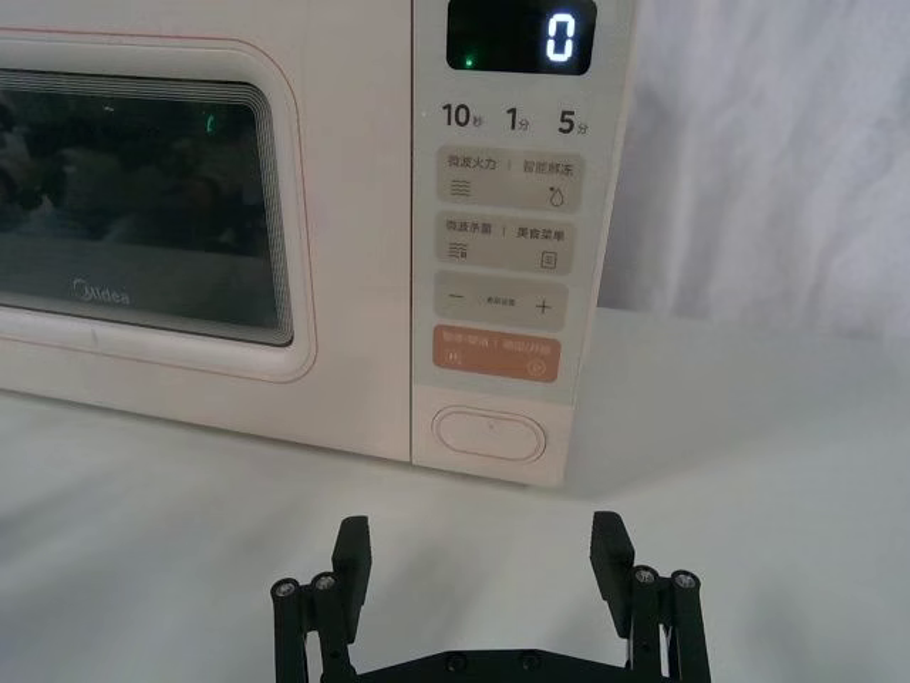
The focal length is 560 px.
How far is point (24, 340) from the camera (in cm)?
32.6
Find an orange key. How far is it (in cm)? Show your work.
Location: (495, 352)
Opposite edges: (433, 345), (559, 361)
Size in pixels = √((559 − 433)² + (361 − 345)²) = 127 px
Physical size ≈ 5.8 cm
Distance from the camera = focal length × physical size / size in pixels = 560 × 5.8 / 127 = 25.6 cm
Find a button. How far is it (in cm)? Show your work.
Location: (489, 433)
Opposite edges: (431, 425), (545, 442)
Size in pixels = √((545 − 431)² + (442 − 425)²) = 115 px
Physical size ≈ 5.8 cm
Distance from the camera = focal length × physical size / size in pixels = 560 × 5.8 / 115 = 28.2 cm
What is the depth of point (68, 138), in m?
0.261
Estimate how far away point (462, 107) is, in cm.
21.4
